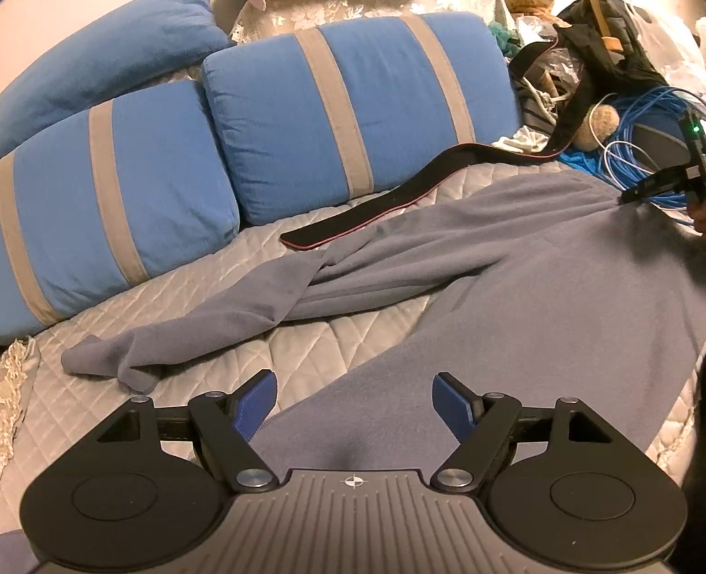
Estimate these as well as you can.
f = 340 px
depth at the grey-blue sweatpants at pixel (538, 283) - 28.2 cm
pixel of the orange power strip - no orange power strip in view
